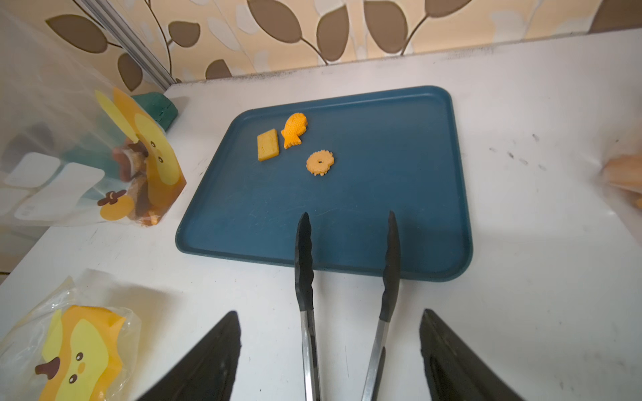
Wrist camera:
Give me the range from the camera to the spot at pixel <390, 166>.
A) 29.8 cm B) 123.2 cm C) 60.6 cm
A) 29.8 cm
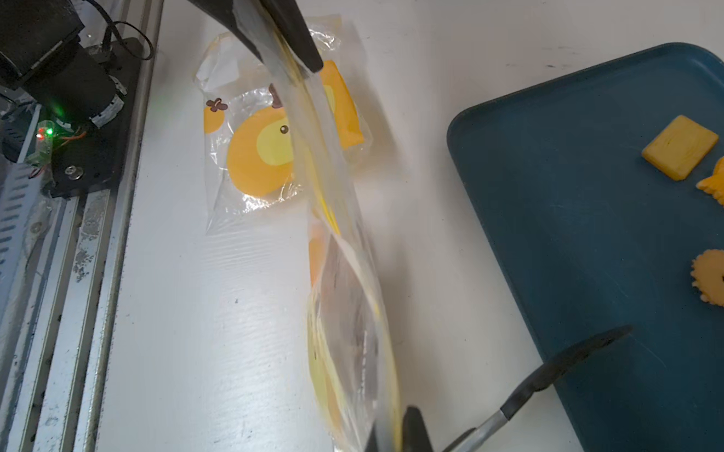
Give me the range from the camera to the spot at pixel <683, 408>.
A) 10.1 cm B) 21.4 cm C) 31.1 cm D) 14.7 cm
B) 21.4 cm
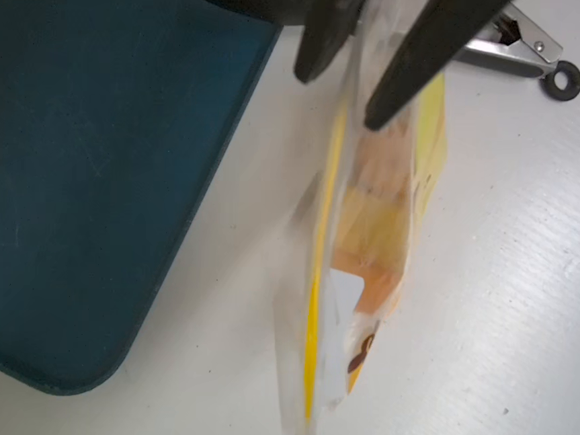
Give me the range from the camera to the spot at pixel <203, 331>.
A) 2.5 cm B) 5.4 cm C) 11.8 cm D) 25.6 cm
D) 25.6 cm
